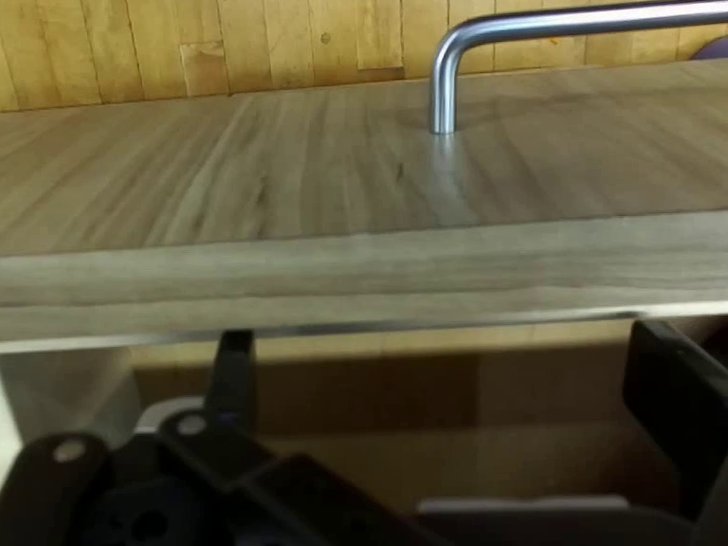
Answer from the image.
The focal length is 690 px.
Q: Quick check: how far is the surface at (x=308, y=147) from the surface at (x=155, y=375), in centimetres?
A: 12.8
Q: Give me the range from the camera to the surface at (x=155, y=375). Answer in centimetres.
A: 27.5
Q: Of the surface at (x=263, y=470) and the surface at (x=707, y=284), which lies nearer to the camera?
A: surface at (x=263, y=470)
